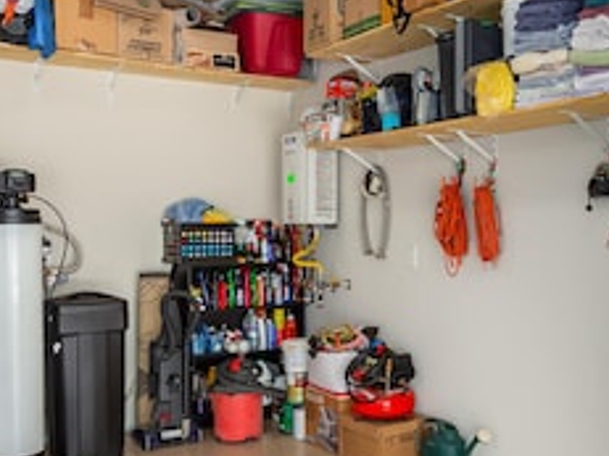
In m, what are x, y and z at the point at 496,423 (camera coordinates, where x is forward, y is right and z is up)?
(3.73, 0.93, -0.94)

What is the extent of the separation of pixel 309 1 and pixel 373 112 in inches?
31.3

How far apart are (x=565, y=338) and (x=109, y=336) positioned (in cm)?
244

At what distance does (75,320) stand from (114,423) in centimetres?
59

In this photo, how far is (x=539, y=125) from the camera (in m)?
3.31

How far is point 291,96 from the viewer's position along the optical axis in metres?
5.52

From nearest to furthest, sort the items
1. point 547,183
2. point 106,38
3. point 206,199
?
point 547,183
point 106,38
point 206,199

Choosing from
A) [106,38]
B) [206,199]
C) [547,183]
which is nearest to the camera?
[547,183]

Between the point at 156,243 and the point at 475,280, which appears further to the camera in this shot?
the point at 156,243

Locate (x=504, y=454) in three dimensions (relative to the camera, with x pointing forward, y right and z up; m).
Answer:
(3.67, 0.96, -1.08)

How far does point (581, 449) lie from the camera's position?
3220mm

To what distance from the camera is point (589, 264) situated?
3.16 meters

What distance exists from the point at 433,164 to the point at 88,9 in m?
1.97

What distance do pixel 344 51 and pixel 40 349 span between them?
2.16 m

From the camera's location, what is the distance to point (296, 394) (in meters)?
4.88

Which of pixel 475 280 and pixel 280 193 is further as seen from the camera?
pixel 280 193

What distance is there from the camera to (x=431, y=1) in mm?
3391

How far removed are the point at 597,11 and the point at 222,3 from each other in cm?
290

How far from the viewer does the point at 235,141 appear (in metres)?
5.39

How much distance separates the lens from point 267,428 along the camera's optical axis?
5089 mm

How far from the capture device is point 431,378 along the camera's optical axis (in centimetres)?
419

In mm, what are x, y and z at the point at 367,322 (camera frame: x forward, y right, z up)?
(4743, 399, -562)
